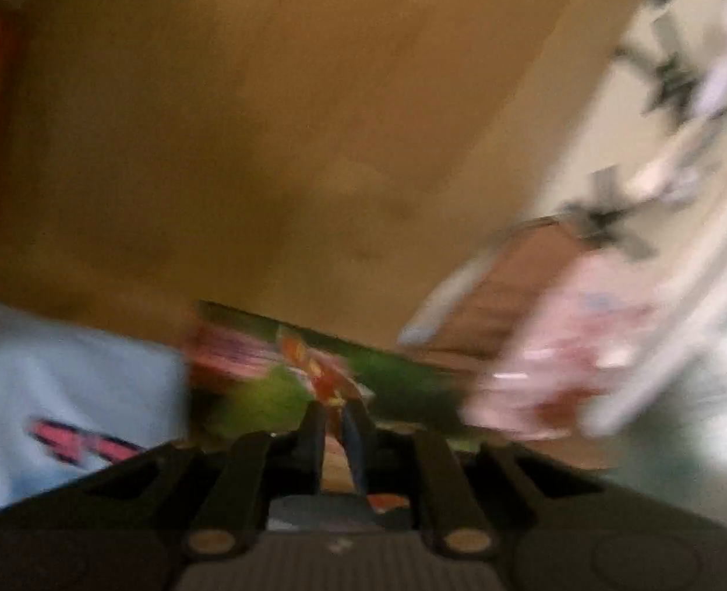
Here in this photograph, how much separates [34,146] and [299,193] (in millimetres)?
193

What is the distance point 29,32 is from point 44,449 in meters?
0.250

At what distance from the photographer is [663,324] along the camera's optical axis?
0.562 meters

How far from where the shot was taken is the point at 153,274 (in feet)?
1.003

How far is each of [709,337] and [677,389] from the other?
95 millimetres

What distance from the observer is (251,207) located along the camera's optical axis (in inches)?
11.81

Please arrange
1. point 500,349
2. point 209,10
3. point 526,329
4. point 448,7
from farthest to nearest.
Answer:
point 500,349, point 526,329, point 448,7, point 209,10

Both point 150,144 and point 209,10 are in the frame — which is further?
point 150,144

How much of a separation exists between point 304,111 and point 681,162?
380mm

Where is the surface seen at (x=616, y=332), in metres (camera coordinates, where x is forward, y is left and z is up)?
(0.408, -0.272, -0.037)

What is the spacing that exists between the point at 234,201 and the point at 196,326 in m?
0.100

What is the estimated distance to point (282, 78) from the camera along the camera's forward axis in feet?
0.798

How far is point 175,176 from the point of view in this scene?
0.265 m

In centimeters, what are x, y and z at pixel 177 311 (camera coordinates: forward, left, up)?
(32.7, 15.0, -1.2)

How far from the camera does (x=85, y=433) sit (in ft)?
0.699

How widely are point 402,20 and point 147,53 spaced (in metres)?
0.158

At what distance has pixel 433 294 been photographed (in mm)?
425

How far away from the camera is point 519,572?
51 mm

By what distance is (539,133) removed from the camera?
31.4 cm

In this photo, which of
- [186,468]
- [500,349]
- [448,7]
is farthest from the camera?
[500,349]

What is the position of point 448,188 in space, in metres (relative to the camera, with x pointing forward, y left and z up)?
(0.331, -0.068, 0.084)

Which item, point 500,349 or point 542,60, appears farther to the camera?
point 500,349

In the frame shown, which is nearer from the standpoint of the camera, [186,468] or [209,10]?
[186,468]
